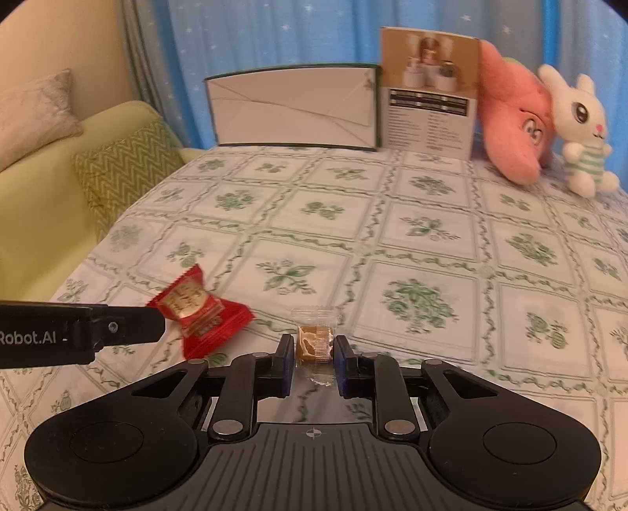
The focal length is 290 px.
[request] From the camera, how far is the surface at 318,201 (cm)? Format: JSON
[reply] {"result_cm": 28.7}
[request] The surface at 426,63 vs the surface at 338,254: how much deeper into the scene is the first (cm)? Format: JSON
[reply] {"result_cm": 5.4}
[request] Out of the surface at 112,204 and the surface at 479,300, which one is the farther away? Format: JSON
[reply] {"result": "surface at 112,204"}
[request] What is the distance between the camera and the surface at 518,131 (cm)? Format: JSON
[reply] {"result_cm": 27.9}
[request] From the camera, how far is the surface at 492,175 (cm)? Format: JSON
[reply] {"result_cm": 31.3}
